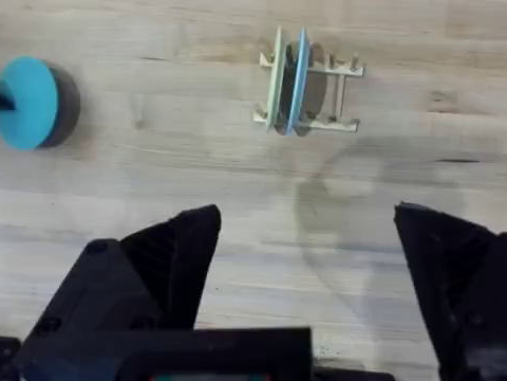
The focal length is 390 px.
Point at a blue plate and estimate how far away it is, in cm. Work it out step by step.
Location: (26, 84)
Endpoints: (23, 149), (30, 58)
Size in the image = √((30 - 23)² + (149 - 58)²) = 91 px
Actual size ≈ 11.6 cm
Depth = focal length × actual size / size in the image = 390 × 11.6 / 91 = 49.7 cm
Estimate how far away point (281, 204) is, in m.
0.492
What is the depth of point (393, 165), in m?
0.484
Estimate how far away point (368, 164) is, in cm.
48.5
